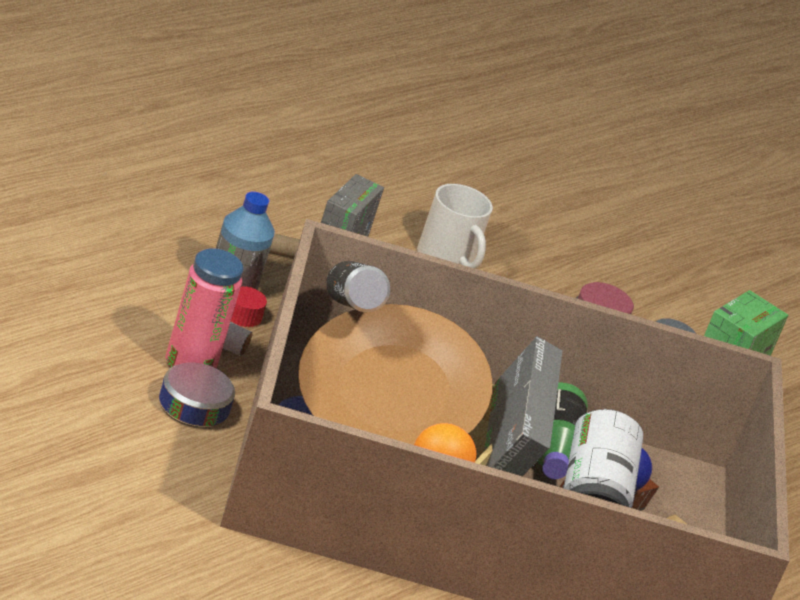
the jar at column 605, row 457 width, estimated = 0.08 m
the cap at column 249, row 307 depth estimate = 3.20 m
